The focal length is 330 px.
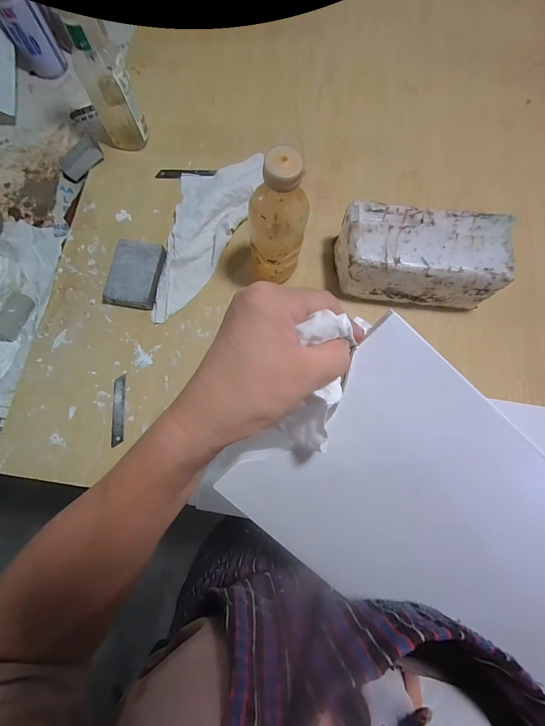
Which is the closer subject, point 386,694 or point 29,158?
point 386,694

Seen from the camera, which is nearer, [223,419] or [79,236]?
[223,419]

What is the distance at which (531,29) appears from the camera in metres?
0.642

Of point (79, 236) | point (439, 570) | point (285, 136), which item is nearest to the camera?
point (439, 570)

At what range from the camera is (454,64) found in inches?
24.80

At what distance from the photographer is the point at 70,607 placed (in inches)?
7.63

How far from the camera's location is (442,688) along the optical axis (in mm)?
190

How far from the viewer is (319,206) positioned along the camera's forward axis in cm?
54.6

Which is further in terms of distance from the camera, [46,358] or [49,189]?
[49,189]

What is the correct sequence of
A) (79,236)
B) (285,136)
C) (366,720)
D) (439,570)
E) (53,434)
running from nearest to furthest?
(366,720)
(439,570)
(53,434)
(79,236)
(285,136)

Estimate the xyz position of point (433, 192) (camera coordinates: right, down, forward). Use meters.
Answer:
(0.271, -0.287, 0.553)

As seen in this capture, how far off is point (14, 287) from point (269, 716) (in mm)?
602

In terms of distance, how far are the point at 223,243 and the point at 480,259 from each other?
36.1cm

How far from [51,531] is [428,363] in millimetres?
258

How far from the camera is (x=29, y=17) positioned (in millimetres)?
545

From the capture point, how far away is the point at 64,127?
0.599 metres

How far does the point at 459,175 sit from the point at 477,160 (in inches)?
1.87

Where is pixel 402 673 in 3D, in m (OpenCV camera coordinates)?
(0.077, 0.185, 0.195)

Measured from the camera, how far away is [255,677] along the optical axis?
0.576ft

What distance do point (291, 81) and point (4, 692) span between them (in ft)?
2.764

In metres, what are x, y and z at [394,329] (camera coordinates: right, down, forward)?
(0.077, -0.021, 0.206)

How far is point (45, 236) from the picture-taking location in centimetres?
54.1
